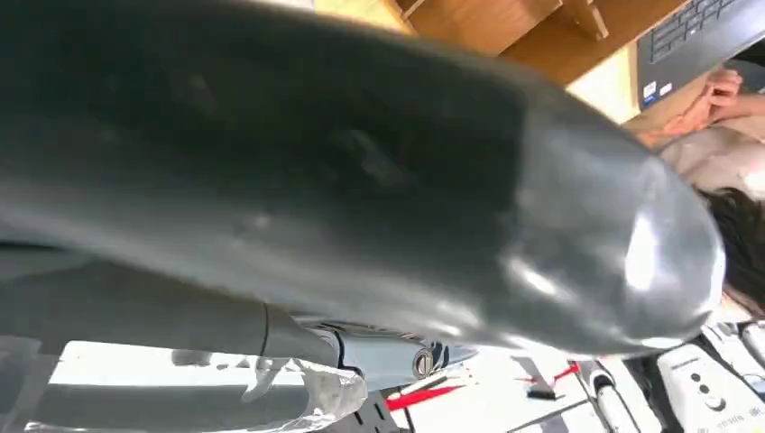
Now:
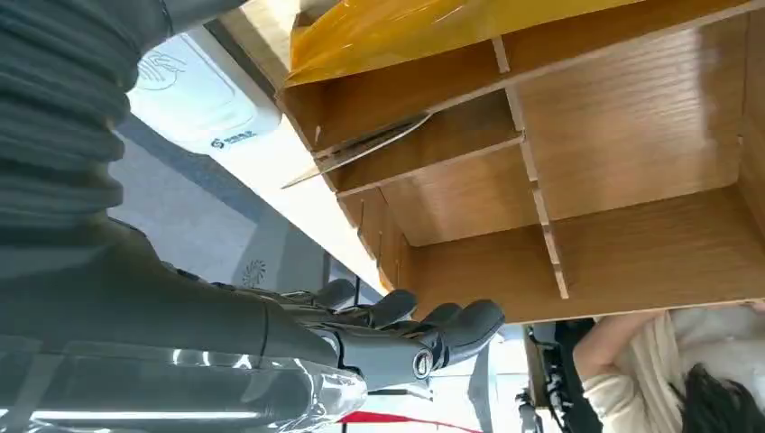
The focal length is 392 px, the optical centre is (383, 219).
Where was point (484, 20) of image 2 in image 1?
out of view
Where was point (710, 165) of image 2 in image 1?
out of view
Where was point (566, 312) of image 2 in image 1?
[608, 50]
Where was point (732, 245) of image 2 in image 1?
out of view
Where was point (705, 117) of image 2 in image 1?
out of view
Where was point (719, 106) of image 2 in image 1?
out of view
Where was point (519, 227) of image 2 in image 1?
[537, 25]
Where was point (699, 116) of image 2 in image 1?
out of view
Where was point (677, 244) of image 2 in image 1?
out of view
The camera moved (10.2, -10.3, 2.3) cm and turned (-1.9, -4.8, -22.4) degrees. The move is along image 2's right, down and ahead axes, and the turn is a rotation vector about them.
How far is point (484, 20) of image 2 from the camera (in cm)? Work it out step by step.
In image 1: out of view, so can't triangulate
Depth by eye: about 14.5 cm
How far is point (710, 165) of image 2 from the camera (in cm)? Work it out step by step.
In image 1: out of view, so can't triangulate
Depth by eye: about 21.0 cm
